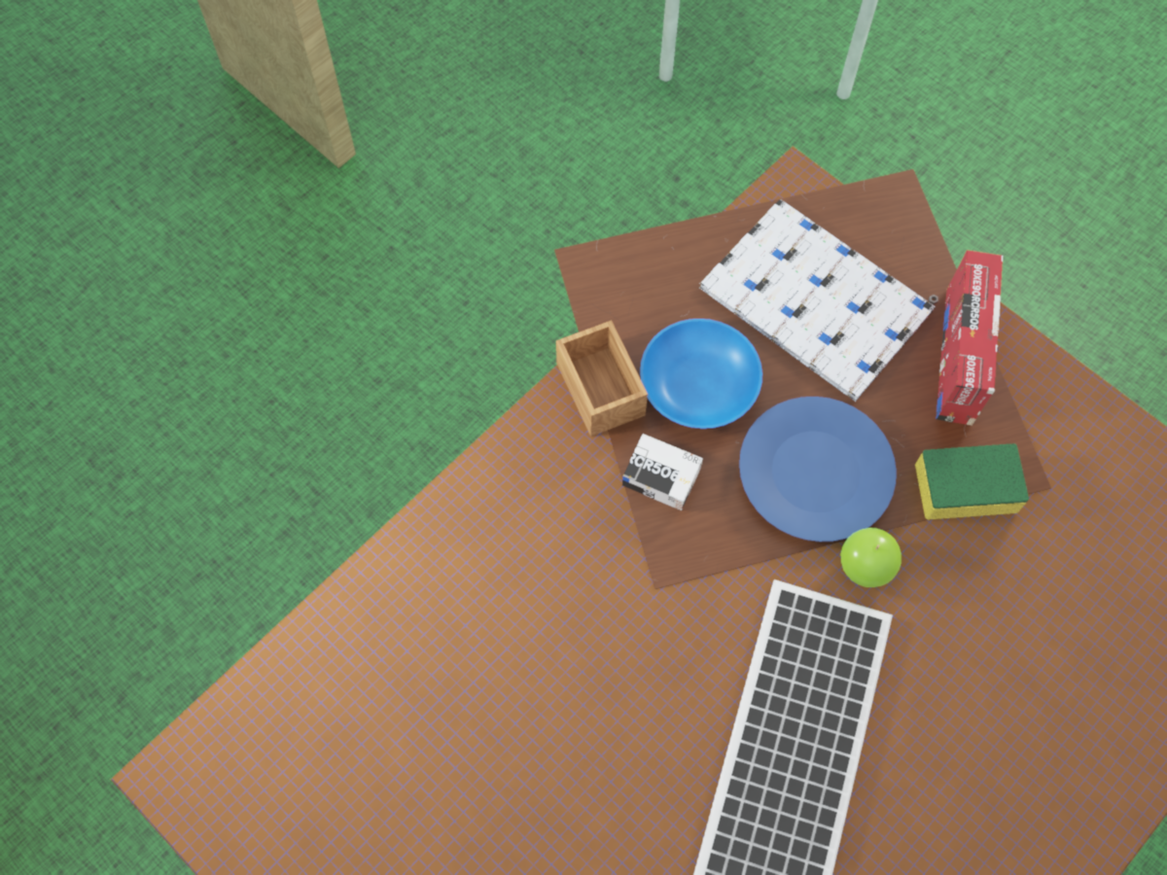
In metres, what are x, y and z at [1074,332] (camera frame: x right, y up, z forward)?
(0.961, 0.205, 2.632)

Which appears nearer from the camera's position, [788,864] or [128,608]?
[788,864]

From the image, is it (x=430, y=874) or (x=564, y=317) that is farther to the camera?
(x=564, y=317)

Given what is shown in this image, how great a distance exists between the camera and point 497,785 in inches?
54.15

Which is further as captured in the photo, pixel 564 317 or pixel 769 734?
pixel 564 317

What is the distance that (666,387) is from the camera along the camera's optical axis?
61.02 inches

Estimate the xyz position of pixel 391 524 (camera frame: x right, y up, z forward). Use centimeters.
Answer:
(-21.3, -9.6, 148.8)

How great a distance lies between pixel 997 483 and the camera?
1.466m

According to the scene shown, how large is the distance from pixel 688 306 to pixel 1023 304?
4.263ft

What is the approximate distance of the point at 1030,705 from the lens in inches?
55.55

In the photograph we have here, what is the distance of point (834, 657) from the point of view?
141.6 cm

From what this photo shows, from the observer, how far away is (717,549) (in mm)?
1476

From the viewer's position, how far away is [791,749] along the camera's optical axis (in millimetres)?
1375

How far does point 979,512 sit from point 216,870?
887 millimetres

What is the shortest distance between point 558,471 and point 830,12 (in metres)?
1.822

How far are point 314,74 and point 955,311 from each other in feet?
4.736

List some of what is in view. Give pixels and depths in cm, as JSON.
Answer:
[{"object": "box", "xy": [970, 338], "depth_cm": 147.9}, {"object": "bowl", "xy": [701, 373], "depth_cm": 155.8}]

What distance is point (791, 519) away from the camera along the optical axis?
1.478m
